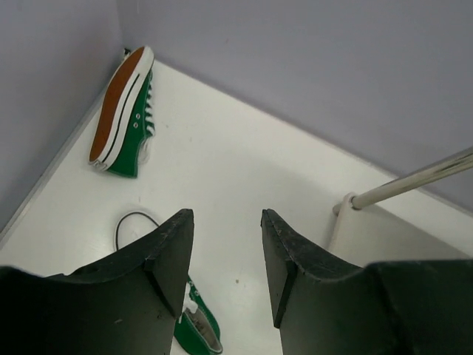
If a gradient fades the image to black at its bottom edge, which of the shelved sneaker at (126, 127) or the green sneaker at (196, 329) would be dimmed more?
the green sneaker
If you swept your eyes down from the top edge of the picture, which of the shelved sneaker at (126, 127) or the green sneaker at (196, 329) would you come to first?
the shelved sneaker
